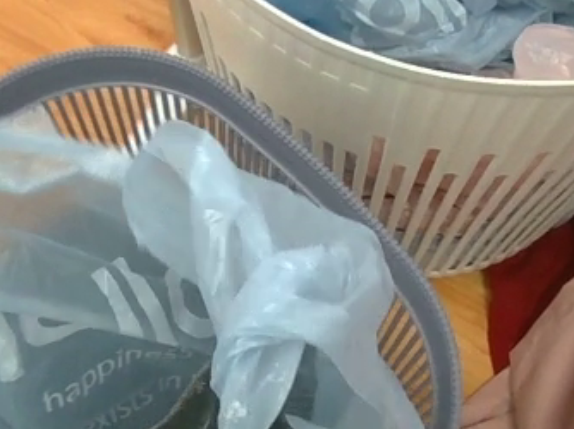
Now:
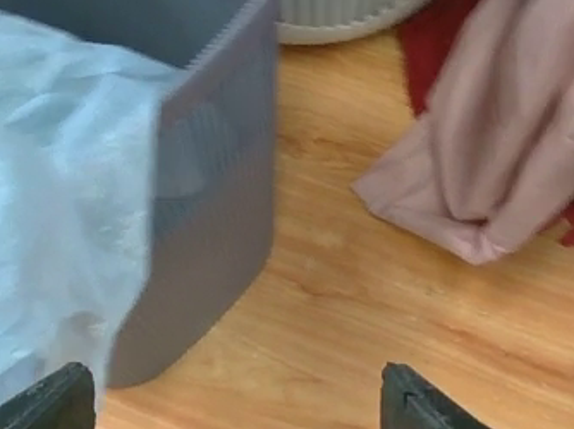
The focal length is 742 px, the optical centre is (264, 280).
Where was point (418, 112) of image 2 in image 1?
[498, 367]
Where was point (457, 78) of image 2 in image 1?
[550, 353]
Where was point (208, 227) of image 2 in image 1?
out of view
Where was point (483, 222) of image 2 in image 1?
out of view
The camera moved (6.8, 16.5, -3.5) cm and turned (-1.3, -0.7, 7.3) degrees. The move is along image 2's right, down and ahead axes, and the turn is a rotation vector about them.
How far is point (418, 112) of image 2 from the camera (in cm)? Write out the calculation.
In image 1: (498, 367)
Lens distortion: small
With the camera's turn undone = (498, 367) rotated by (1.3, 0.7, -7.3) degrees = (516, 319)
Parallax in y = 319 - 112 = 207 px
Pixels from centre = 319 - 280 = 39 px
Depth = (focal length * move down - pixels from centre * move ahead) / parallax = (742 * 16.5 - 39 * (-3.5)) / 207 = (12243 - (-136.5)) / 207 = 12379.5 / 207 = 59.8 cm
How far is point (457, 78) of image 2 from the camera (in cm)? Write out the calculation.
In image 1: (550, 353)
Lens distortion: small
With the camera's turn undone = (550, 353) rotated by (1.3, 0.7, -7.3) degrees = (566, 299)
Parallax in y = 299 - 78 = 221 px
Pixels from centre = 299 - 280 = 19 px
Depth = (focal length * move down - pixels from centre * move ahead) / parallax = (742 * 16.5 - 19 * (-3.5)) / 221 = (12243 - (-66.5)) / 221 = 12309.5 / 221 = 55.7 cm
